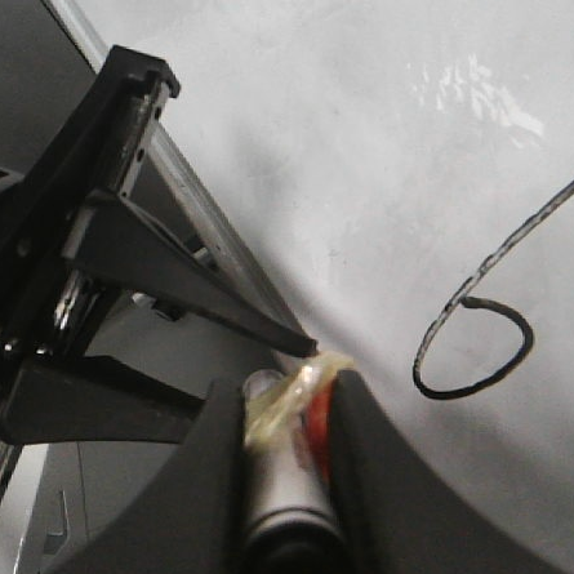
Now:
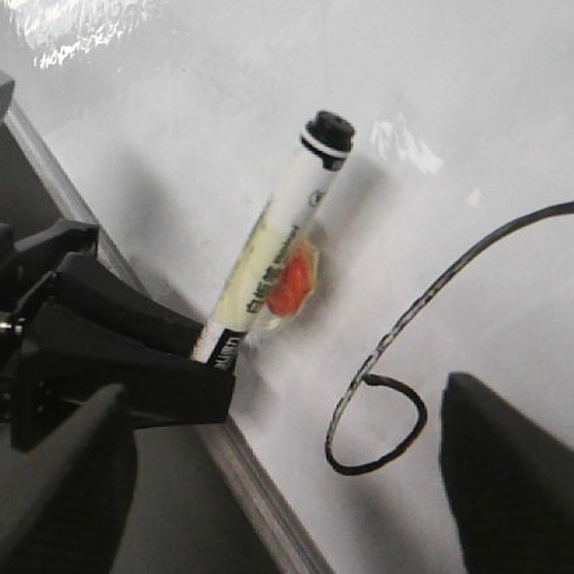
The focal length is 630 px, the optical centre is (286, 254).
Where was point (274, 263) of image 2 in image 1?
moved
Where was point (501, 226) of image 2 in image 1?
out of view
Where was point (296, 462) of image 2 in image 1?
[379, 384]
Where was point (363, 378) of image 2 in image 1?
[460, 301]
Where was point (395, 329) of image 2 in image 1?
[502, 249]
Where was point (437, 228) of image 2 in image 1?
[560, 138]
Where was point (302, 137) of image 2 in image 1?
moved
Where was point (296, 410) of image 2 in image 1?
[381, 333]
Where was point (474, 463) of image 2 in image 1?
on the gripper
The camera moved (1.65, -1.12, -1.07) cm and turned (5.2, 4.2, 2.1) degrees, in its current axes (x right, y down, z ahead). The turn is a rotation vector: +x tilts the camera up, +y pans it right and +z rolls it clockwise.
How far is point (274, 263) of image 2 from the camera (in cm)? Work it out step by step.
Same point in image 1: it moved, so can't triangulate
Depth by eye ~ 21.5 cm
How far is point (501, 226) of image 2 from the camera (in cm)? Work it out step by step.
Same point in image 1: out of view, so can't triangulate
Depth by eye ~ 19.1 cm
